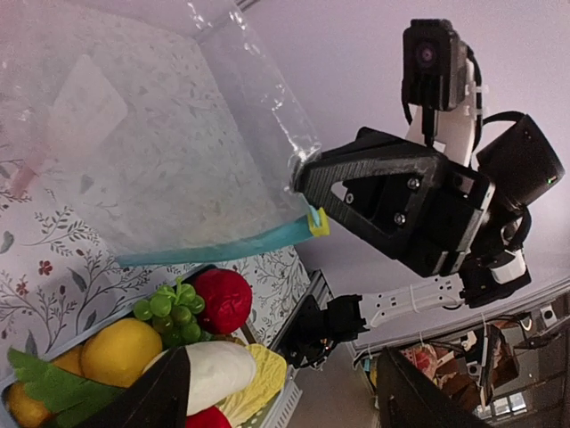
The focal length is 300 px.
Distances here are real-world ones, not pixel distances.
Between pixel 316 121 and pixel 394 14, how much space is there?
332mm

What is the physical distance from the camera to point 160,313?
0.231m

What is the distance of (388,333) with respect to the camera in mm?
780

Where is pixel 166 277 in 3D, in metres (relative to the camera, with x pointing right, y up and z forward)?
(-0.157, -0.091, 0.384)

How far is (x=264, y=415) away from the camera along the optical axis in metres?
0.315

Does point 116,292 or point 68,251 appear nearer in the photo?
point 68,251

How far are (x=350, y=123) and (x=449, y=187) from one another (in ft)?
1.854

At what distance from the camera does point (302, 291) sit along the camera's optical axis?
2.274 ft

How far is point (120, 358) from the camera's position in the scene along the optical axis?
18.6cm

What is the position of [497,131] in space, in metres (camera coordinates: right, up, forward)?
(0.489, 0.178, 0.556)

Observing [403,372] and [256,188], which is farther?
[256,188]

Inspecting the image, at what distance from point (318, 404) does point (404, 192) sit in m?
0.583

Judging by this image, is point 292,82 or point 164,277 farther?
point 292,82

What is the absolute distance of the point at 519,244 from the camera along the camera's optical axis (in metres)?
0.227

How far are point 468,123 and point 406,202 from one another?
6.9cm

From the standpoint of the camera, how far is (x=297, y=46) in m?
0.681

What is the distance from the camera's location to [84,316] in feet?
0.862

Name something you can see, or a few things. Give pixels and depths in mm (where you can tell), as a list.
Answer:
- teal zipper (223, 248)
- yellow slider (317, 223): 139 mm
